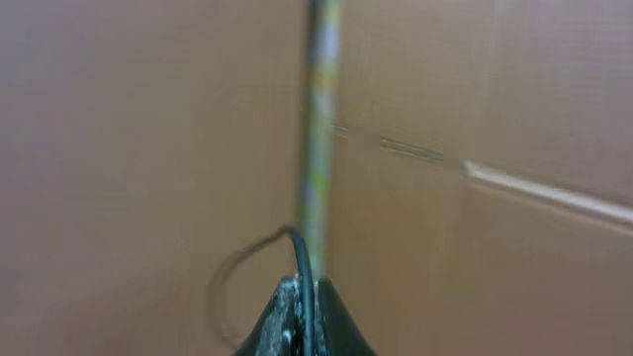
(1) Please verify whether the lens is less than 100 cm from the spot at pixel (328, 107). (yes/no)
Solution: yes
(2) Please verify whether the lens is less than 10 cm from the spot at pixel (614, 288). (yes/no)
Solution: no
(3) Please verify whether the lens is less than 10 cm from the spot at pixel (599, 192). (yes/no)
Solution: no
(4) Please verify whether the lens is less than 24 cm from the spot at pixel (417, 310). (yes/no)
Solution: no
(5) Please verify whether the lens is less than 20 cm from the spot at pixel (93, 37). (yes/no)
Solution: no
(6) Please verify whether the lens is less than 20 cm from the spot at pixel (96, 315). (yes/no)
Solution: no
